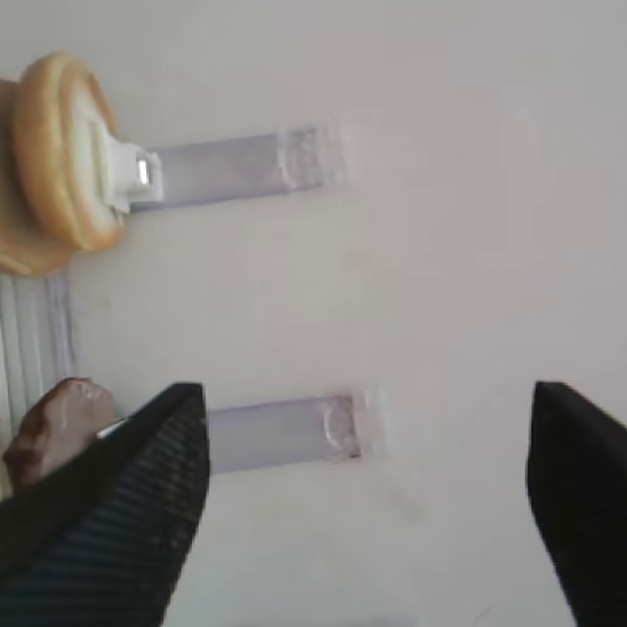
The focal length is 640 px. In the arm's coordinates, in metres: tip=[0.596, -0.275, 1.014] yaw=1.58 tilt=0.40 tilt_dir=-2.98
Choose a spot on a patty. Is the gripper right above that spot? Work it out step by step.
Patty: pixel (54, 423)
Where the gripper would land: (391, 344)
Error right in the image ≈ -0.142 m
Error up in the image ≈ -0.030 m
Image right, in the arm's axes = (cos(yaw), sin(yaw)) = (cos(1.58), sin(1.58)) = (-0.009, 1.000)
Image up, in the arm's axes = (-sin(yaw), cos(yaw)) = (-1.000, -0.009)
Move = error right · image right + error up · image up = -0.142 · (-0.009, 1.000) + (-0.030) · (-1.000, -0.009) = (0.031, -0.142) m
New position = tip + move = (0.596, -0.275) + (0.031, -0.142) = (0.627, -0.417) m
Length of the move = √(0.031² + (-0.142)²) = 0.145 m
Lined up (within 0.02 m)? 0.145 ≥ 0.02, so no
